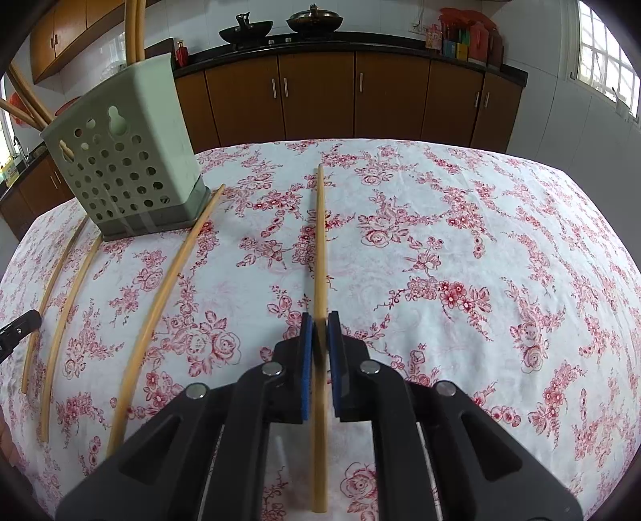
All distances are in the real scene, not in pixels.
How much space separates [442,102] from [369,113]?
44.7cm

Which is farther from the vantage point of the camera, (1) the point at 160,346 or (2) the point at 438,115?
(2) the point at 438,115

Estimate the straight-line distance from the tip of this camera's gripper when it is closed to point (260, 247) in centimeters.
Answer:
7.3

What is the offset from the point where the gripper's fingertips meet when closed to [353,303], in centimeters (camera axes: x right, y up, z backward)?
(1.8, 1.3, -0.7)

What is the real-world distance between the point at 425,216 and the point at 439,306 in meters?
0.084

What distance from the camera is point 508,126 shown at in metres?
1.099

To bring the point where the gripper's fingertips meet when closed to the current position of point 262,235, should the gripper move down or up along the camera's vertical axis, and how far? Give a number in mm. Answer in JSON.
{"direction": "up", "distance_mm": 56}

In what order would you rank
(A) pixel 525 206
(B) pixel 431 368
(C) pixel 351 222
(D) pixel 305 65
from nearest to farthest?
1. (B) pixel 431 368
2. (C) pixel 351 222
3. (A) pixel 525 206
4. (D) pixel 305 65

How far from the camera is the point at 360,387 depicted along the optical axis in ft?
0.236

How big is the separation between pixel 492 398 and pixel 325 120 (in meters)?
1.334

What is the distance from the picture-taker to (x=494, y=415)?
0.085 metres

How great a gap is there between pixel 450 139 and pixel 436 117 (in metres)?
0.186

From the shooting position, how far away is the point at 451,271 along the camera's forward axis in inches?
5.83

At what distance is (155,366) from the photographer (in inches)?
4.33

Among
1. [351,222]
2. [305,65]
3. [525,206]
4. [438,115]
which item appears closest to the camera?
[351,222]

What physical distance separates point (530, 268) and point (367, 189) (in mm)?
159

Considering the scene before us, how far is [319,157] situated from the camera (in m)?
0.249

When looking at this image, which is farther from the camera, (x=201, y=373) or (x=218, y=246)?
(x=218, y=246)

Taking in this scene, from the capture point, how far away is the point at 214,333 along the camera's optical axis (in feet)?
0.412

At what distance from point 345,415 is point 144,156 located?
191 millimetres

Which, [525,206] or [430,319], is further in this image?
[525,206]

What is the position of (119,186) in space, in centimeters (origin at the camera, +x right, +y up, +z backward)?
(-16.2, 6.0, -14.4)

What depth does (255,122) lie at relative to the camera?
111.3 centimetres

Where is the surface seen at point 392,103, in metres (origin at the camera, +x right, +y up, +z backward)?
(0.388, 0.836, -1.073)

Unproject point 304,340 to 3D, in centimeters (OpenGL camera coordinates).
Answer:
(-0.6, -3.2, -9.5)

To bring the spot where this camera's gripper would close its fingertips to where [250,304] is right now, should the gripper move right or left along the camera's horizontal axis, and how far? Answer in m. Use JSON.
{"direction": "left", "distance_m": 0.041}

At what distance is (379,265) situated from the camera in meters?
0.154
